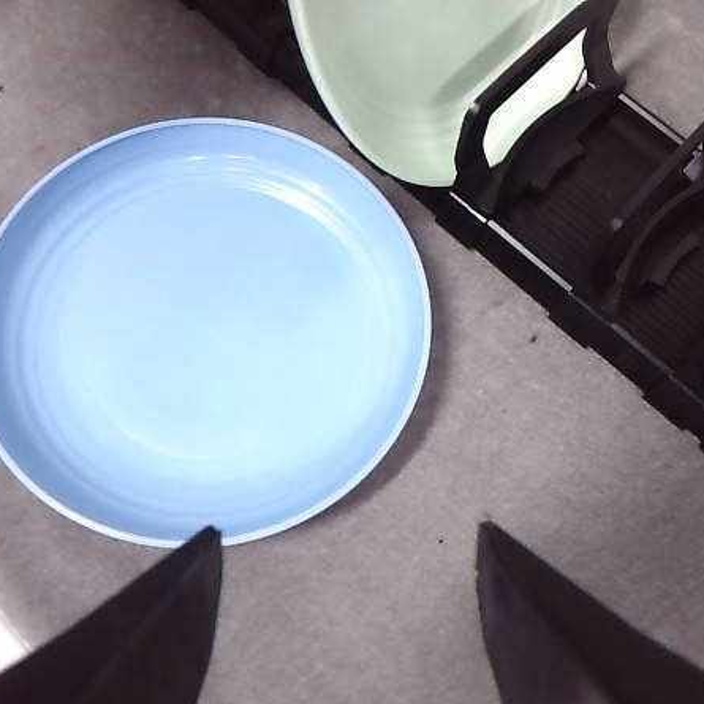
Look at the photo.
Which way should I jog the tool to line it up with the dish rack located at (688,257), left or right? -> Right
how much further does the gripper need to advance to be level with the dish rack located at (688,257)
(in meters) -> 0.24m
